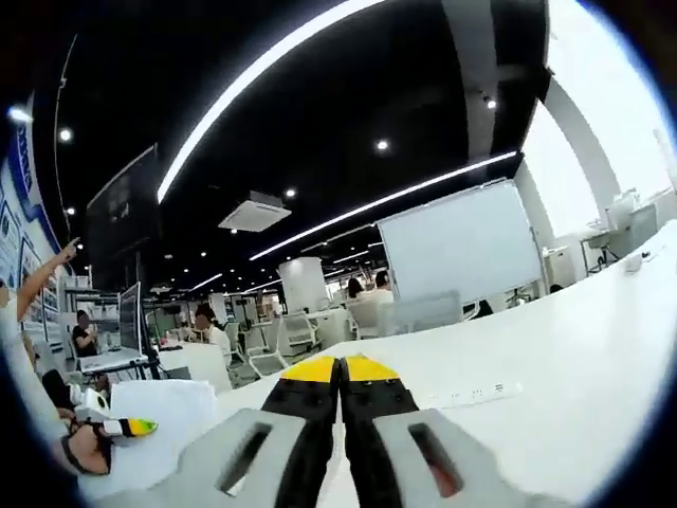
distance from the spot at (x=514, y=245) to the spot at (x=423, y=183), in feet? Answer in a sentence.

Taking depth into account, the spot at (x=514, y=245) and the spot at (x=423, y=183) are 10.5ft apart.

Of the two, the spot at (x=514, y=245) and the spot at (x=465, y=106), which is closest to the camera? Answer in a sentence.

In this photo, of the spot at (x=514, y=245) and the spot at (x=465, y=106), the one closer to the camera is the spot at (x=514, y=245).

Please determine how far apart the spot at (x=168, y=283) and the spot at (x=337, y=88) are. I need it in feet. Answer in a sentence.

The straight-line distance between the spot at (x=168, y=283) and the spot at (x=337, y=88) is 19.3ft.

